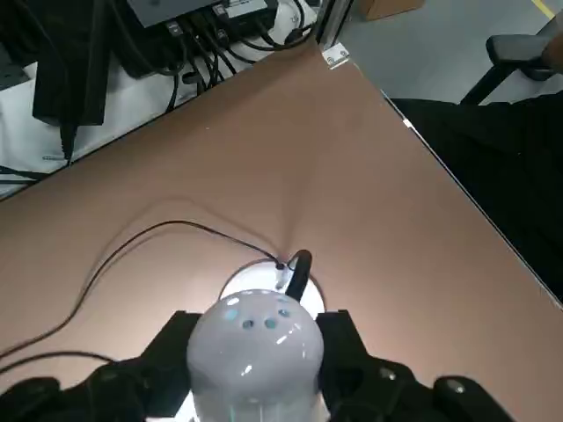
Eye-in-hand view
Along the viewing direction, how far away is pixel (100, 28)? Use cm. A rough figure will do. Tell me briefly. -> About 44 cm.
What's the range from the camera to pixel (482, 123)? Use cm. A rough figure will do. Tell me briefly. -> Close to 81 cm.
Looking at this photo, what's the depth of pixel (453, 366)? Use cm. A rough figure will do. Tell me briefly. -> The camera is 48 cm from pixel (453, 366).
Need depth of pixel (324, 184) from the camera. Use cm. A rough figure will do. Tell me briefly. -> 52 cm, roughly.
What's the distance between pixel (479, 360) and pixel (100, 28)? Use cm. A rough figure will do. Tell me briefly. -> Looks like 70 cm.
